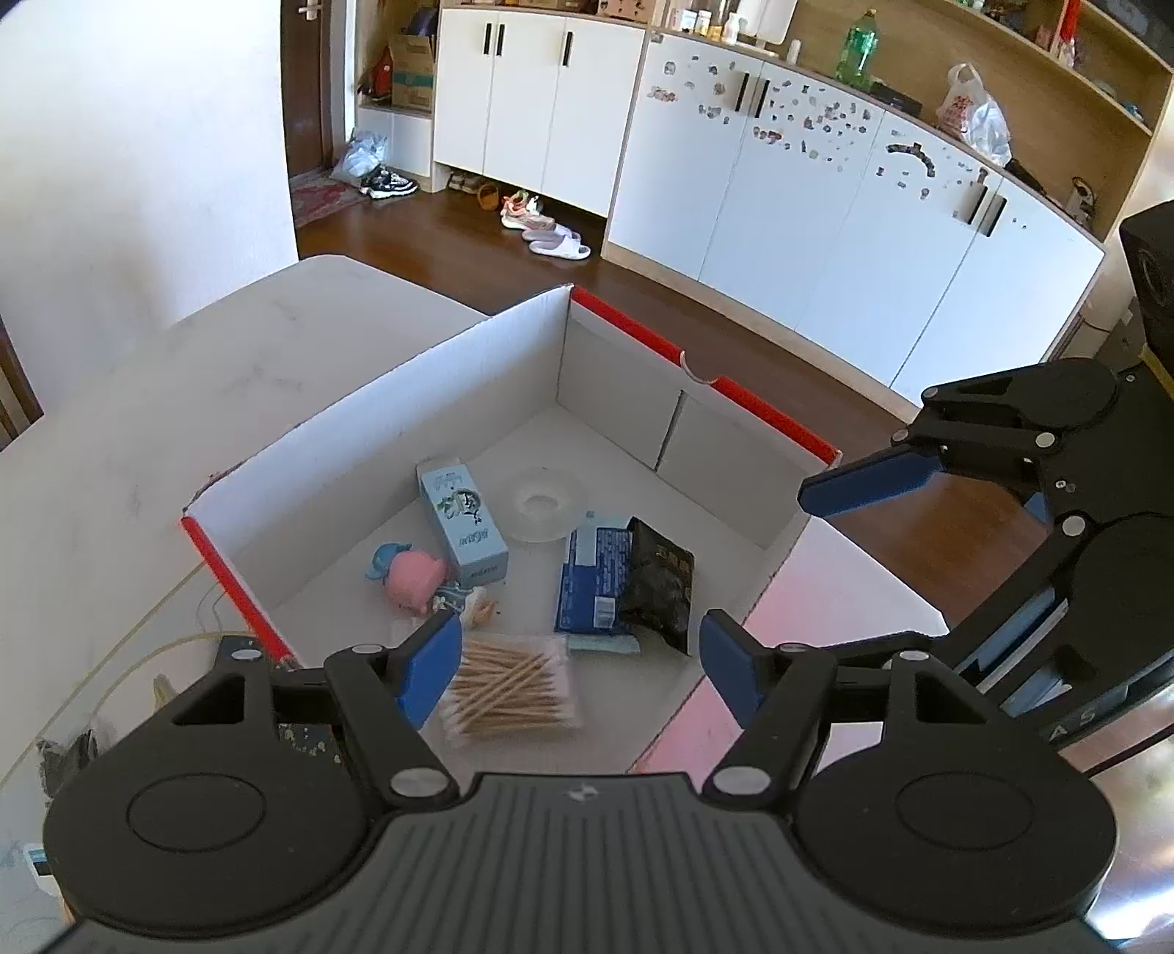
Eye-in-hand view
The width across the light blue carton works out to 0.032 m.
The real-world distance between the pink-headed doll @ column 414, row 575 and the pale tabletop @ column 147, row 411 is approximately 0.298 m.
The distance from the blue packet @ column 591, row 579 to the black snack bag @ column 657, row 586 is 0.040 m.
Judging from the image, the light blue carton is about 0.076 m long.
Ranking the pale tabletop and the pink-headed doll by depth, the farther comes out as the pale tabletop.
